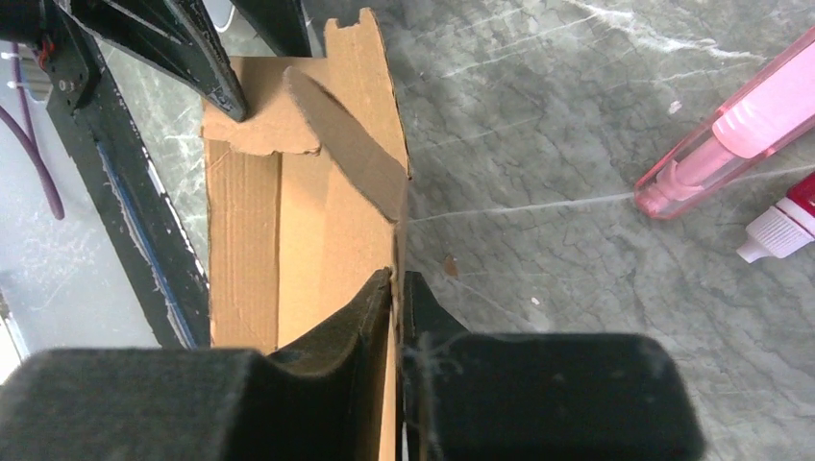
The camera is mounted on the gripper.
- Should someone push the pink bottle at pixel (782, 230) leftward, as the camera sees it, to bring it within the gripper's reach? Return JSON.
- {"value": "yes"}
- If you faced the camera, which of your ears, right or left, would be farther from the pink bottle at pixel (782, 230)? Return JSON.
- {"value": "right"}
